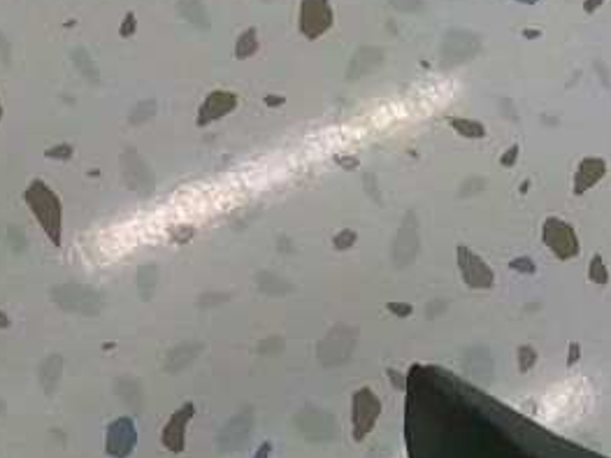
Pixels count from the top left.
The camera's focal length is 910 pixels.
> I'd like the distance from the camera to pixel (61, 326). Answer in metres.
Roughly 0.334m from the viewpoint.
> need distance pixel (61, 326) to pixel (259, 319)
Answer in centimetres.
Roughly 7.6cm.
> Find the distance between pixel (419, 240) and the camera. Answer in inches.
The depth is 14.8in.
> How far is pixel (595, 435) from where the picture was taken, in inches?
Approximately 15.1in.
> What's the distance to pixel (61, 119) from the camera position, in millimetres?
It's about 344mm away.
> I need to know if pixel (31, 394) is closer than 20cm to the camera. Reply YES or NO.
NO
